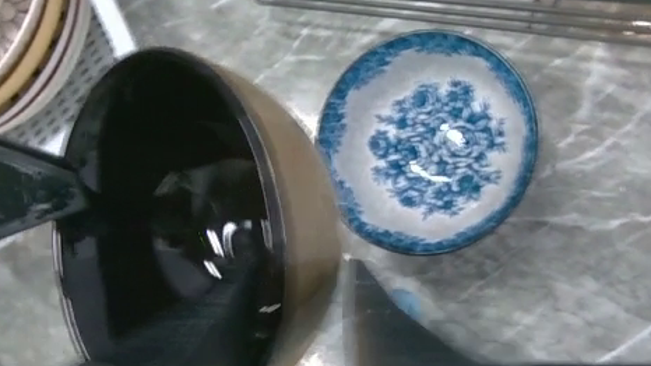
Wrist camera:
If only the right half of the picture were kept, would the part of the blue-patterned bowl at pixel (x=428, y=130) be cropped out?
no
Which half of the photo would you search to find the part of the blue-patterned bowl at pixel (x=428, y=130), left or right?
right
